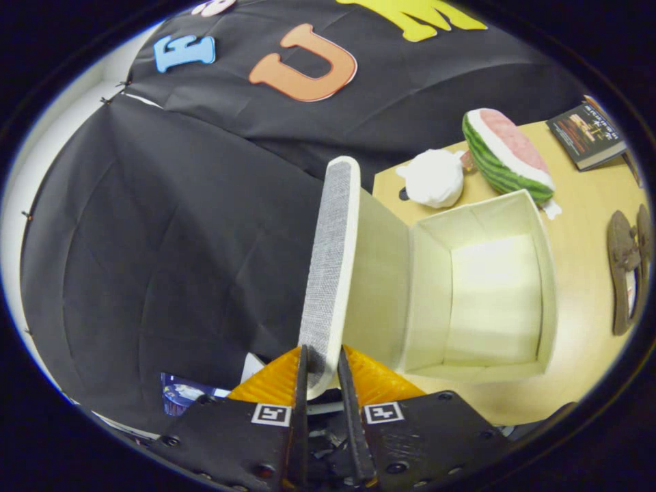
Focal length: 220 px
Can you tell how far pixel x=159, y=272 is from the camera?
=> It's about 0.697m away.
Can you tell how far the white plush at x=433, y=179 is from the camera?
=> It's about 0.440m away.
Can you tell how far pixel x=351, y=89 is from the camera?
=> It's about 0.517m away.
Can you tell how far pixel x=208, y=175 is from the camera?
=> It's about 0.745m away.
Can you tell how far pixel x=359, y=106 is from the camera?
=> It's about 0.579m away.
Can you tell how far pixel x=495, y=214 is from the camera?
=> It's about 0.269m away.
